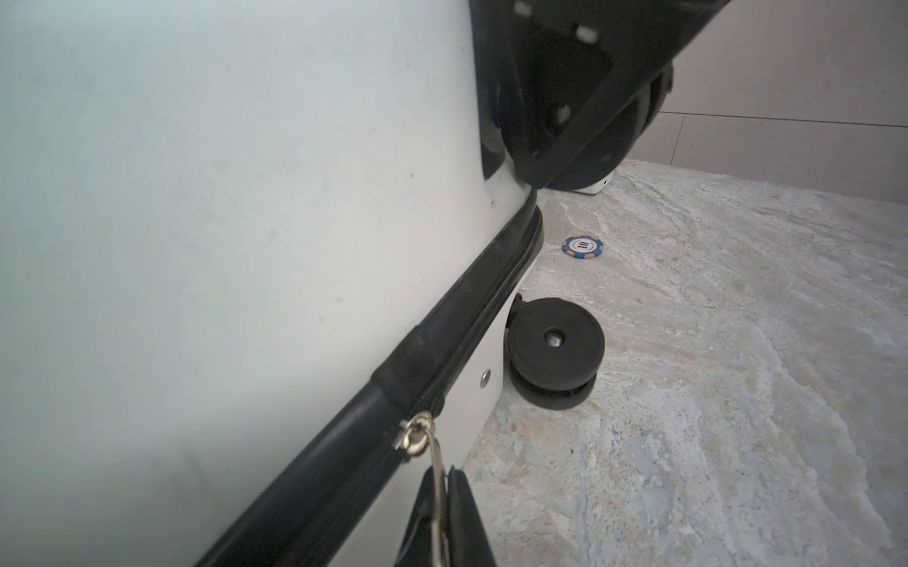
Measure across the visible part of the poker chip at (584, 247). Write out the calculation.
True size ≈ 4.2 cm
Edges: (562, 247), (602, 247)
Size in the image = 602 - 562 = 40 px
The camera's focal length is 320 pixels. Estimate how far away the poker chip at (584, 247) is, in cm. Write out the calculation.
Depth = focal length · true size / size in the image = 320 · 4.2 / 40 = 33.6 cm
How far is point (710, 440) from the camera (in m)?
0.186
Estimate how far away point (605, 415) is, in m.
0.207
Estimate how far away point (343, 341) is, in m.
0.079
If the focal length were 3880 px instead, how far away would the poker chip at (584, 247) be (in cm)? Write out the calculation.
Depth = focal length · true size / size in the image = 3880 · 4.2 / 40 = 407.4 cm
